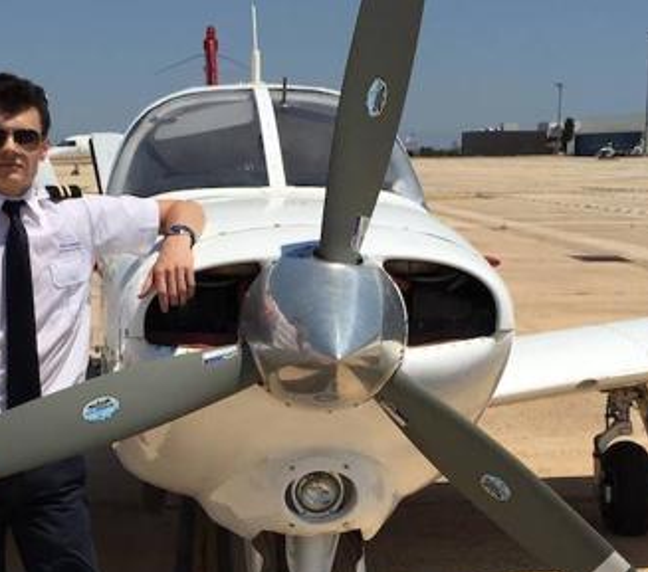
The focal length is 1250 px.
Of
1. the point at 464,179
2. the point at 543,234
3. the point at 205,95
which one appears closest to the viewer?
the point at 205,95

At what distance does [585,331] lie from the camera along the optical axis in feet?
21.3

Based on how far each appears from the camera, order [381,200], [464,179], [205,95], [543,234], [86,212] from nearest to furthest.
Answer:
[86,212]
[381,200]
[205,95]
[543,234]
[464,179]

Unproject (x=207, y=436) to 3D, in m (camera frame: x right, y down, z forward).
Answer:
(-0.35, 0.45, 3.69)

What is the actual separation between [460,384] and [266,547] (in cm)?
116

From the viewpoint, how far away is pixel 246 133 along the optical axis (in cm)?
537

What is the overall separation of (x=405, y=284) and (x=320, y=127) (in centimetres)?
159

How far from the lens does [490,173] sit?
76393mm

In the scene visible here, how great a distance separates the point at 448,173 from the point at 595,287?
199ft

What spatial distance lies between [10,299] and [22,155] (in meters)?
0.41

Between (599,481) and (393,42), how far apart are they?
3750 millimetres

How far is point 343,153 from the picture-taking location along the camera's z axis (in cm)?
339

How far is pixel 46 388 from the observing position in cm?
351

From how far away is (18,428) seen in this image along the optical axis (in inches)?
126

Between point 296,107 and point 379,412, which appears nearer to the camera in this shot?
point 379,412

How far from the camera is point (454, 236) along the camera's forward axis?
427 cm

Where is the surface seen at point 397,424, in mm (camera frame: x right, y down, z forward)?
(206, 389, 3494)

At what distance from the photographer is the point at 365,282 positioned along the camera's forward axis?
3.25 m

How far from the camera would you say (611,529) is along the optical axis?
6513 mm

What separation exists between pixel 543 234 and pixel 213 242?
23726 millimetres

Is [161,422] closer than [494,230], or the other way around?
[161,422]

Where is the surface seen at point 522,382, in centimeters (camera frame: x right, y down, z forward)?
(92, 45, 580)
